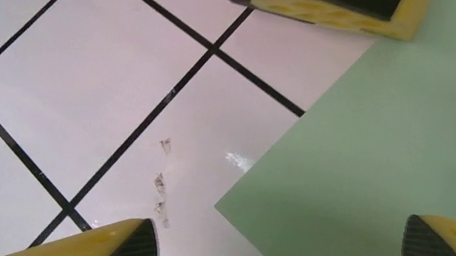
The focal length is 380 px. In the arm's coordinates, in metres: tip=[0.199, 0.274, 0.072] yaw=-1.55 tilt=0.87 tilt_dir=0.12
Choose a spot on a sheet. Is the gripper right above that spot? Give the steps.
Sheet: at (426, 133)
Spot straight below the gripper: (301, 245)
Gap right in the picture: about 0.056 m
Gap up in the picture: about 0.043 m
Picture right, in the arm's axes = (cos(yaw), sin(yaw)) = (cos(-1.55), sin(-1.55)) = (0.021, -1.000)
Picture up, in the arm's axes = (-sin(yaw), cos(yaw)) = (1.000, 0.021)
Move = gap right * picture right + gap up * picture up = 0.056 * (0.021, -1.000) + 0.043 * (1.000, 0.021) = (0.044, -0.055) m
Target = tip + move = (0.199, 0.274) + (0.044, -0.055) = (0.243, 0.219) m
Length of the move = sqrt(0.044^2 + (-0.055)^2) = 0.070 m
Lined up (within 0.02 m)? 0.070 >= 0.02, so no
